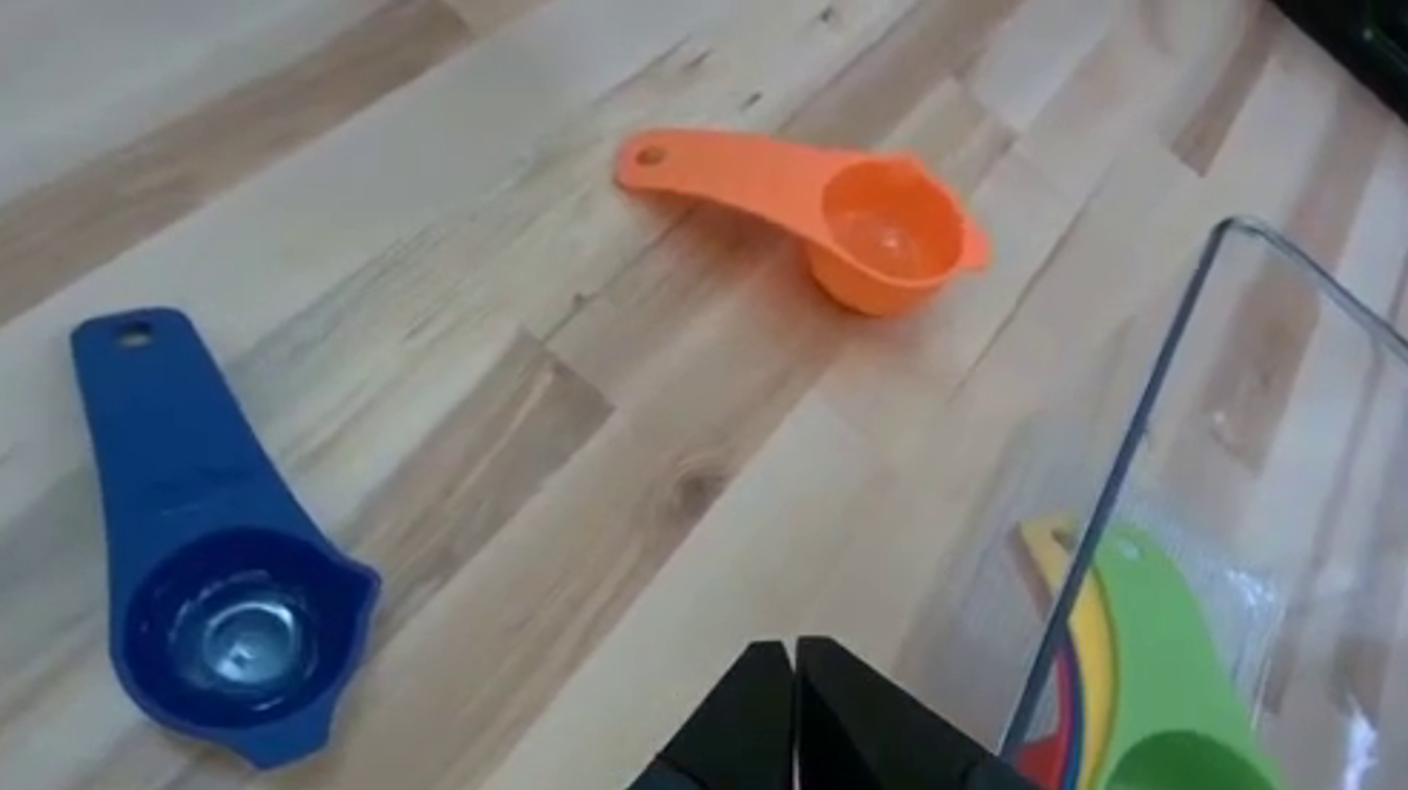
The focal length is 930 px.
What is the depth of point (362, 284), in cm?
28.4
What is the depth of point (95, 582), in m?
0.228
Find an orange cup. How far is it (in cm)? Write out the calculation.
Pixel: (882, 224)
Edge pixels: (689, 129), (954, 271)
Size in the image = √((954 - 689)² + (271 - 129)²) = 301 px
Physical size ≈ 11.0 cm
Depth = focal length · physical size / size in the image = 930 · 11.0 / 301 = 34.0 cm
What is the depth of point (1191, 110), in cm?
50.5
